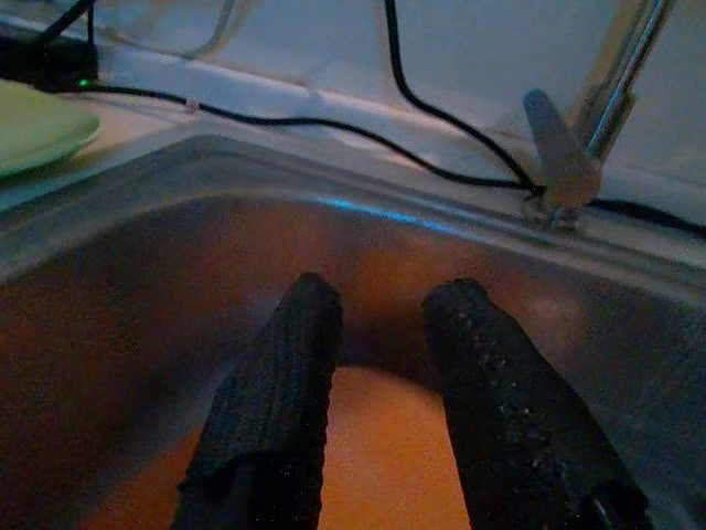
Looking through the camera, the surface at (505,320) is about 8.1 cm away.
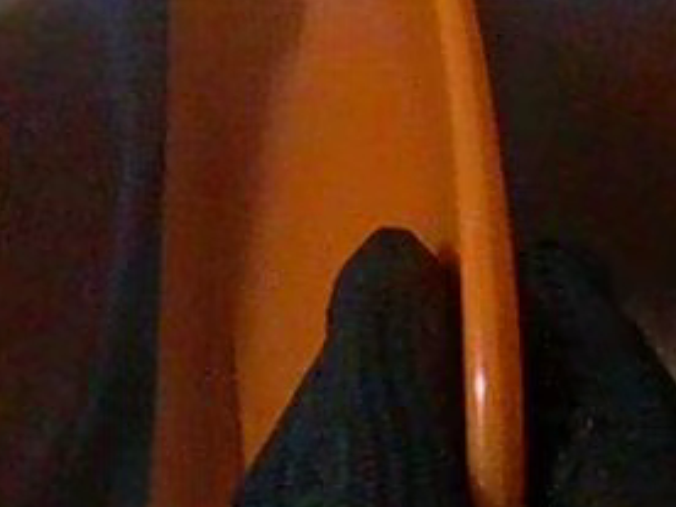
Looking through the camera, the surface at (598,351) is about 7.1 cm away.
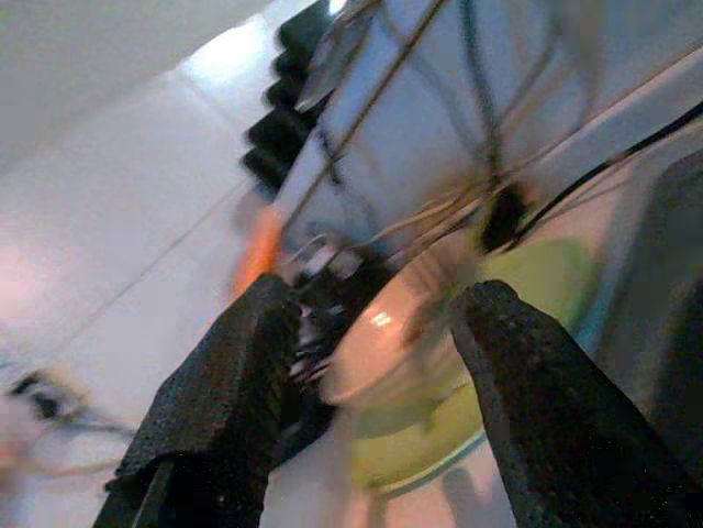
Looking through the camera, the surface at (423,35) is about 37.6 cm away.
